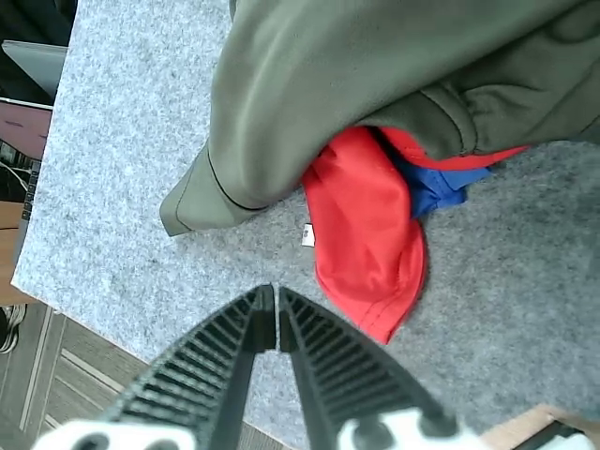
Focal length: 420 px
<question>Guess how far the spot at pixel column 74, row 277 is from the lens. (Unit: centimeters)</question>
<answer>about 36.4 centimeters</answer>
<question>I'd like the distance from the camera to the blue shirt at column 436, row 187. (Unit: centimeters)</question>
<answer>about 21.9 centimeters</answer>
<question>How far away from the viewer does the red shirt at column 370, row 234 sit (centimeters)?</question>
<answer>about 23.2 centimeters</answer>
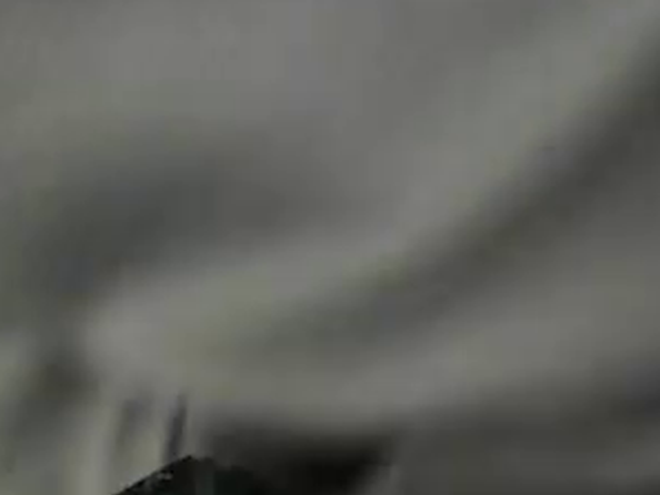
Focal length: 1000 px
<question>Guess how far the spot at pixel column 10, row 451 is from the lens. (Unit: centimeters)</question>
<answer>about 13.6 centimeters</answer>
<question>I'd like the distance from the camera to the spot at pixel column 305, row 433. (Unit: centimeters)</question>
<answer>about 13.7 centimeters</answer>
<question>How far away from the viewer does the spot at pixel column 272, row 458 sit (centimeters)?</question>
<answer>about 13.8 centimeters</answer>
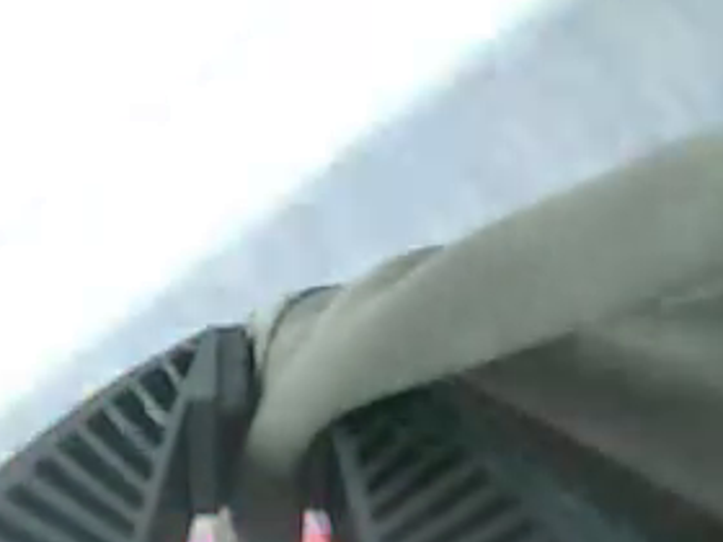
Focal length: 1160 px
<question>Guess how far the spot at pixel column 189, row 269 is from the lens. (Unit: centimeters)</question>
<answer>about 56.4 centimeters</answer>
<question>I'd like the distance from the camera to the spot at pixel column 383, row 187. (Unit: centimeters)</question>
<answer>about 51.3 centimeters</answer>
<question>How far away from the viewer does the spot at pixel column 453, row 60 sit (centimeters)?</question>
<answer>about 52.4 centimeters</answer>
